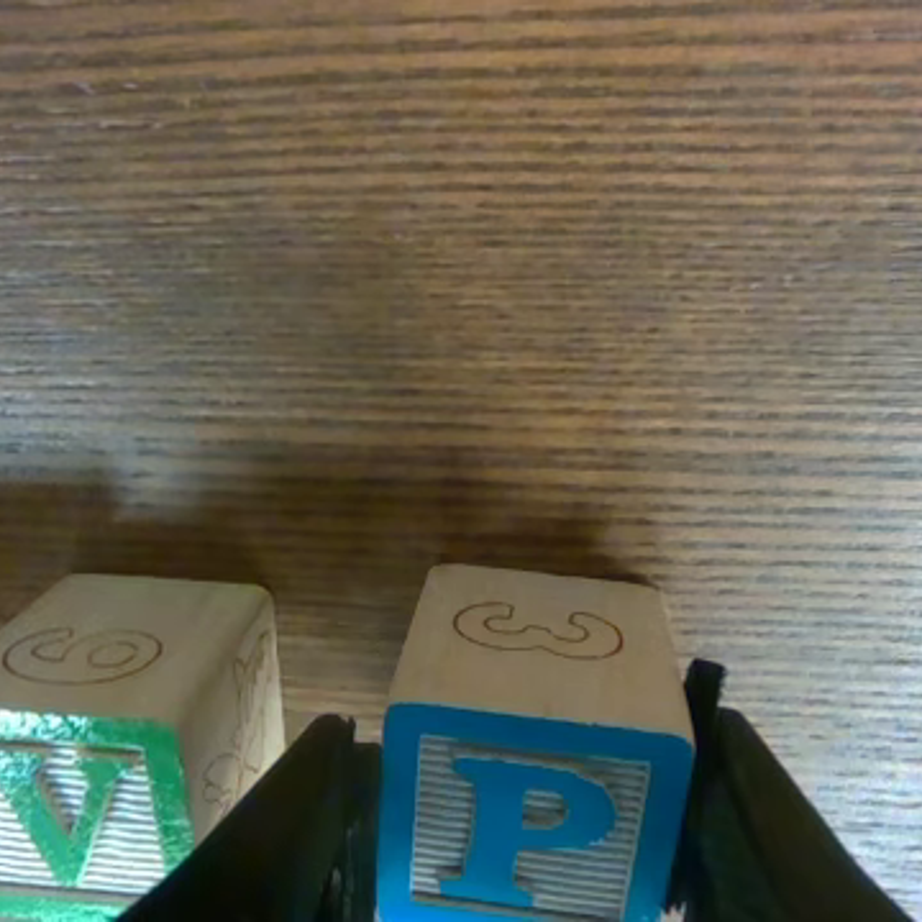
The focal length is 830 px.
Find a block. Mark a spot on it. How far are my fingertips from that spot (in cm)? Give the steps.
Where the fingertips would meet: pixel (472, 764), depth: about 9.5 cm
Block: pixel (536, 720), depth: about 7.7 cm
Forward = object depth - fingertip depth = 7.7 - 9.5 = -1.8 cm
Right of the fingertips: about 0.6 cm
Down from the fingertips: about -1.1 cm
Straight-line distance = sqrt(forward^2 + right^2 + down^2) = sqrt((-1.8)^2 + 0.6^2 + (-1.1)^2) = 2.2 cm
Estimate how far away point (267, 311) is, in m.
0.100
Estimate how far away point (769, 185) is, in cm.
9.0
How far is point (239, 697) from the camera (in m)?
0.101
